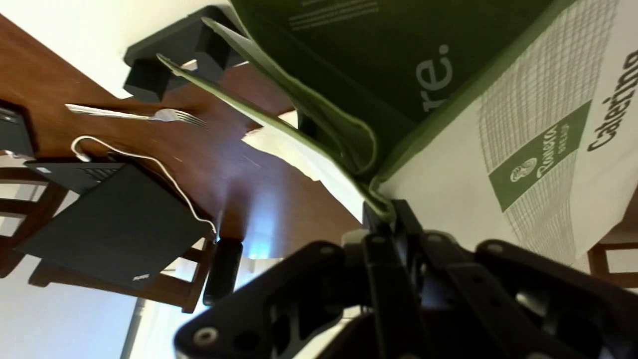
Question: Is the point at column 100, row 270 more than 410 mm from where the picture was taken? Reply YES or NO.
Answer: YES

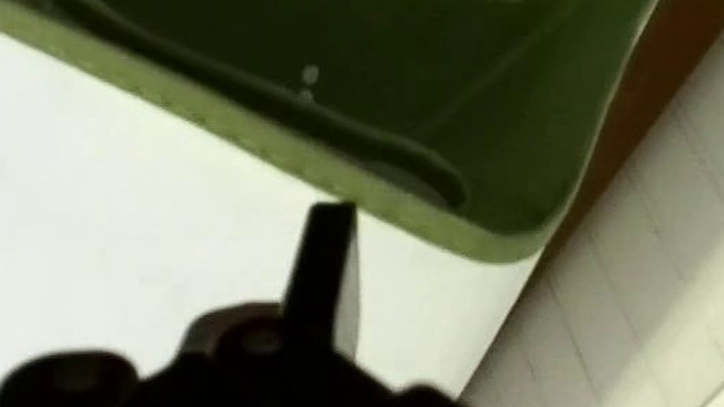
Question: Is the point at column 7, row 97 more than 100 mm from where the picture was taken? Reply YES or NO.
Answer: YES

